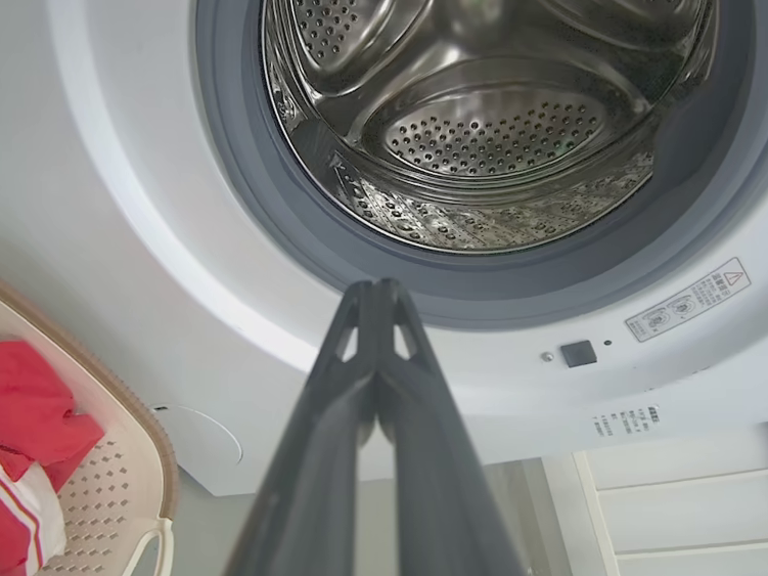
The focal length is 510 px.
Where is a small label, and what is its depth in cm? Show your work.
Position in the image: (725, 281)
Edges: (633, 335), (744, 270)
Span in pixels = √((744 − 633)² + (335 − 270)²) = 129 px
True span ≈ 8.3 cm
Depth = focal length × true span / span in pixels = 510 × 8.3 / 129 = 32.8 cm
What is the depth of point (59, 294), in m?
0.43
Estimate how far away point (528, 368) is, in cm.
40.8
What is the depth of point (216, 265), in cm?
40.4
